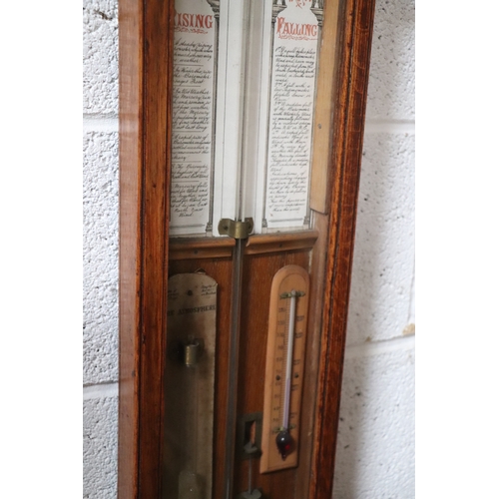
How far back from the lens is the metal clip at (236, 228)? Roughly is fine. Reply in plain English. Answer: Looking through the camera, the metal clip at (236, 228) is about 81 centimetres away.
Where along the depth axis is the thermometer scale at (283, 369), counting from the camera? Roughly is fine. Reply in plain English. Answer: The thermometer scale at (283, 369) lies at roughly 85 centimetres from the camera.
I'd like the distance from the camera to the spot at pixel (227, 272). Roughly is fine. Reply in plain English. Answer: The spot at pixel (227, 272) is at a depth of 82 centimetres.
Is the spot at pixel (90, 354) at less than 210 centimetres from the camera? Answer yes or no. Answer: yes
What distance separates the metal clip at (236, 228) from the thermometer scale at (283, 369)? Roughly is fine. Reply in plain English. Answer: Going straight from the metal clip at (236, 228) to the thermometer scale at (283, 369) covers 13 centimetres.
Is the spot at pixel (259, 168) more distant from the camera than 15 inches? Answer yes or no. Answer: yes
